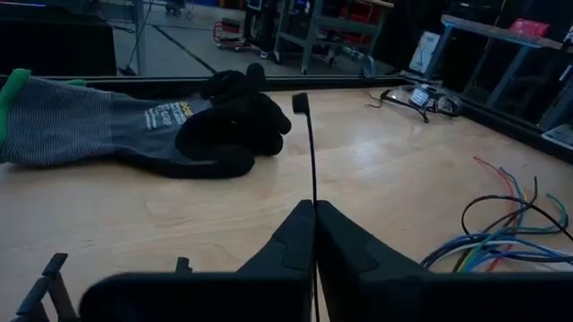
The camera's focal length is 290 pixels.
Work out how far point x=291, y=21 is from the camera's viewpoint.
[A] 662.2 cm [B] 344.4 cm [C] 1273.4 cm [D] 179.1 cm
[B] 344.4 cm
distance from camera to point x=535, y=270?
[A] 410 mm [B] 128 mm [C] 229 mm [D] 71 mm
[C] 229 mm
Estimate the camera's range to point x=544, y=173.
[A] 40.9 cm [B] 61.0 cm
[A] 40.9 cm
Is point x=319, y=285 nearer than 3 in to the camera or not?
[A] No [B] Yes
[A] No
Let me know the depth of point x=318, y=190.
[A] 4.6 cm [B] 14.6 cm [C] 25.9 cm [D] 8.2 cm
[C] 25.9 cm
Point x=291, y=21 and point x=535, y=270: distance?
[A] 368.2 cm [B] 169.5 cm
[A] 368.2 cm
